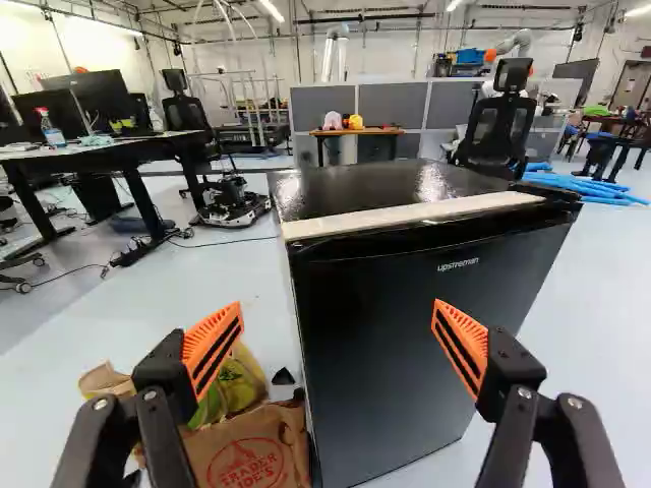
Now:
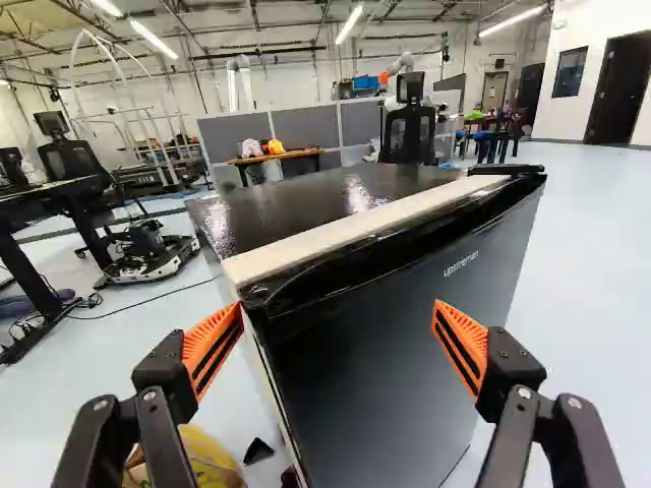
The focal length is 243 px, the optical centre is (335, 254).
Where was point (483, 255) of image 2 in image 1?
[490, 263]
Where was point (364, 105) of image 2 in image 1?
[459, 85]
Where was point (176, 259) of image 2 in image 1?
[251, 213]
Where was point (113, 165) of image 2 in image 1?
[216, 122]
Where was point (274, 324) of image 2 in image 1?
[305, 265]
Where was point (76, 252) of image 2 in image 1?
[180, 192]
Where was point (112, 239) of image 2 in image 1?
[207, 186]
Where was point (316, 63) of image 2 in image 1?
[420, 32]
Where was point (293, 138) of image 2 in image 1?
[375, 115]
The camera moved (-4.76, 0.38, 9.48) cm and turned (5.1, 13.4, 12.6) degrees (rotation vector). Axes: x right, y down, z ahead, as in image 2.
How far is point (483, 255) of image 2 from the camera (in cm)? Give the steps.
Same point in image 1: (490, 263)
Lens distortion: small
Without the rotation = (490, 263) rotated by (-5.1, -13.4, -12.6) degrees = (420, 258)
Disparity in x = 420 - 483 = -63 px
Pixels from centre = 420 - 335 = 85 px
Depth = (focal length * move right - pixels from centre * move ahead) / disparity = (243 * (-4.76) - 85 * 9.48) / (-63) = (-1156.68 - 805.8) / (-63) = -1962.48 / (-63) = 31.2 cm
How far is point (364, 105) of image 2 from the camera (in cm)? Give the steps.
Same point in image 1: (459, 85)
Lens distortion: small
Without the rotation = (459, 85) rotated by (-5.1, -13.4, -12.6) degrees = (358, 111)
Disparity in x = 358 - 364 = -6 px, too small to triangulate
Estimated depth: about 295.3 cm
